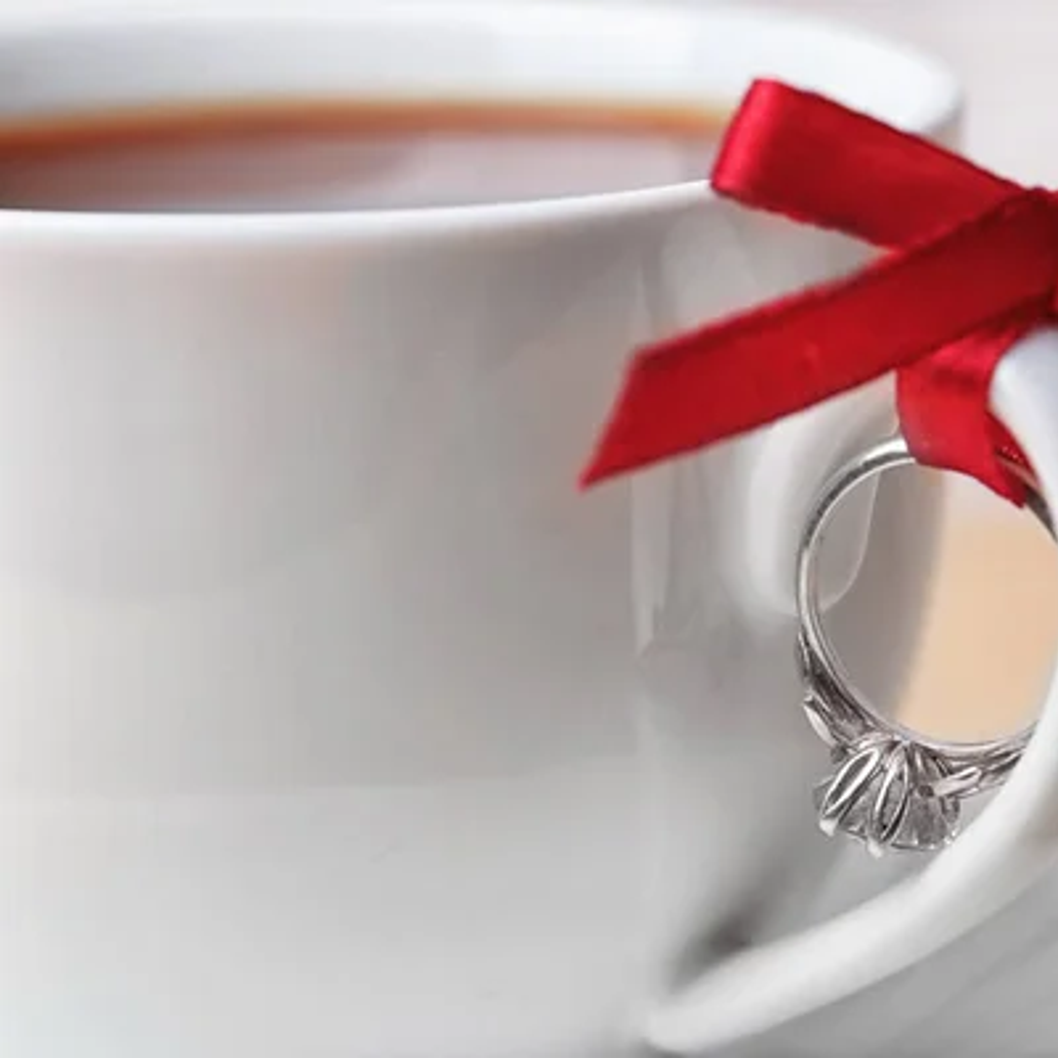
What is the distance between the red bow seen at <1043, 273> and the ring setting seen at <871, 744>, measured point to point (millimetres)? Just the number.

41

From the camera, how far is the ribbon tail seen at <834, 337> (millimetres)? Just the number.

259

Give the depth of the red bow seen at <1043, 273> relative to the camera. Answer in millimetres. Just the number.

266

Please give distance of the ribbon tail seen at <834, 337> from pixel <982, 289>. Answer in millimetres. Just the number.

11

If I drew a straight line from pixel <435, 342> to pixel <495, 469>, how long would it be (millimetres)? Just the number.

10

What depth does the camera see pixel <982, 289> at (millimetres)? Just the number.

262

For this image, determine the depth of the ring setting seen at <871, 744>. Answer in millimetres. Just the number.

289

